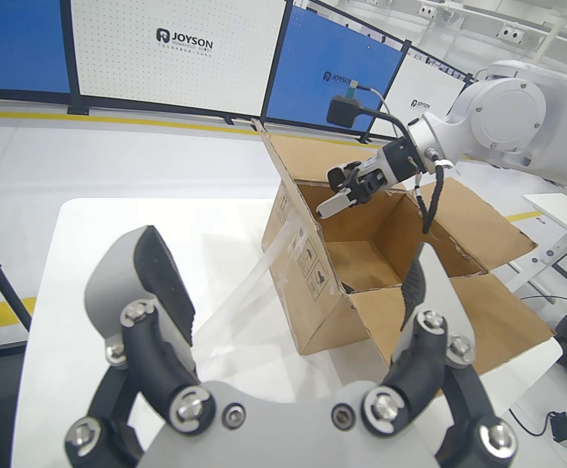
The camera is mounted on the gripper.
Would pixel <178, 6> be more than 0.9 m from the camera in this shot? Yes.
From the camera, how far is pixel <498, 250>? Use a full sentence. The range from the camera to pixel <498, 250> is 0.44 m.
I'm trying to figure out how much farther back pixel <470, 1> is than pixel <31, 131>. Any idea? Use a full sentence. Pixel <470, 1> is farther from the camera than pixel <31, 131> by 2.66 m.
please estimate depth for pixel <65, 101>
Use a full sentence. The estimated depth of pixel <65, 101> from the camera is 1.87 m.
